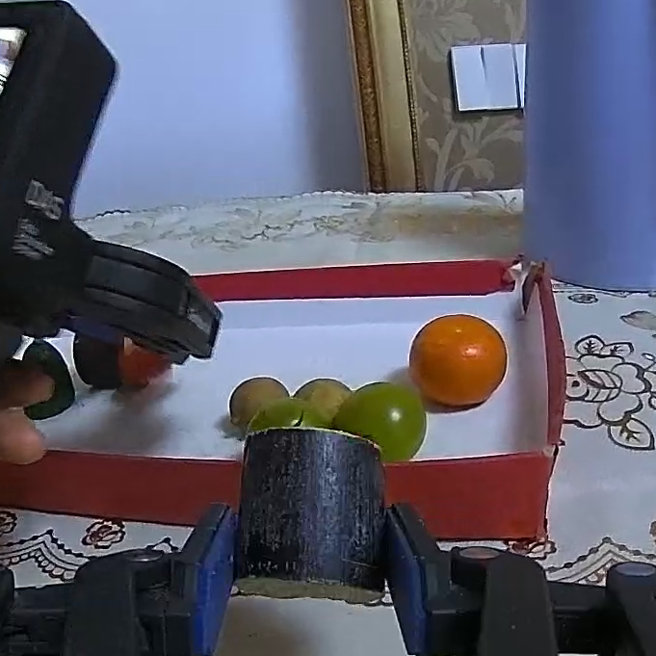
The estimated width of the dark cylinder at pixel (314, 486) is 1.1 inches.
